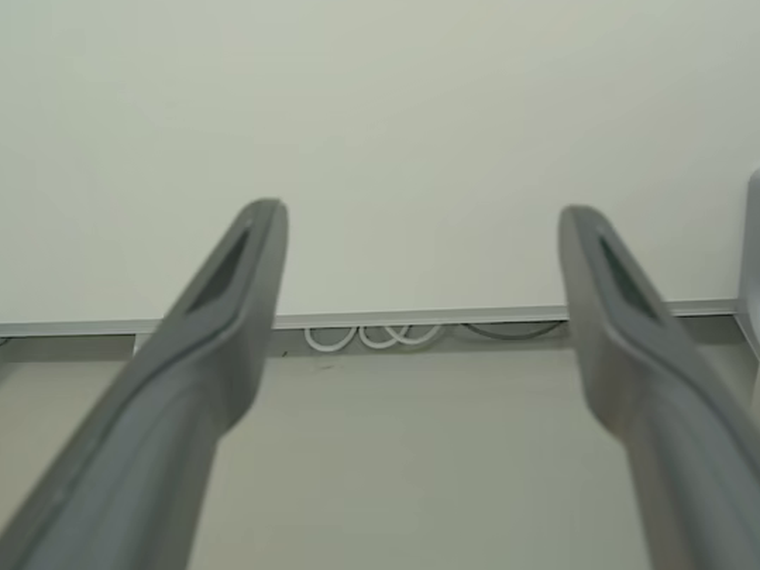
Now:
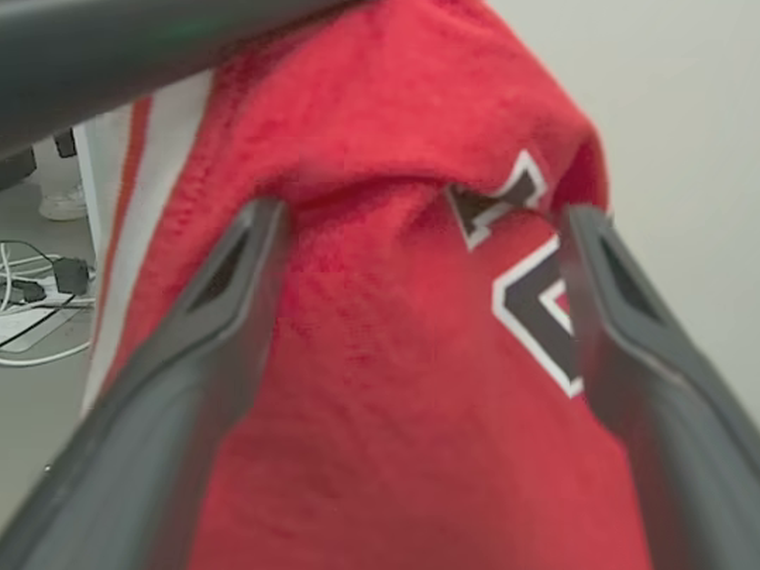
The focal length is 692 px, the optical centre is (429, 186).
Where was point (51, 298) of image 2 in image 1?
out of view
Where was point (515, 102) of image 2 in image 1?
moved
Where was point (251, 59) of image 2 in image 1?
moved
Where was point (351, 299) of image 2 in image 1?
moved
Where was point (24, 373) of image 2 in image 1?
out of view
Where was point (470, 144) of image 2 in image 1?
moved
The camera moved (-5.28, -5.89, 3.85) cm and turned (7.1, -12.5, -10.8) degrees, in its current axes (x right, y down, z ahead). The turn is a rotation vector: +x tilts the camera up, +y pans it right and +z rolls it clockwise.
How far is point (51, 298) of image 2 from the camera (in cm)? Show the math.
Match in image 1: out of view, so can't triangulate
Depth ≈ 126.5 cm
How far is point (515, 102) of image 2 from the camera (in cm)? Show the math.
Match in image 1: it moved, so can't triangulate
Depth ≈ 10.5 cm
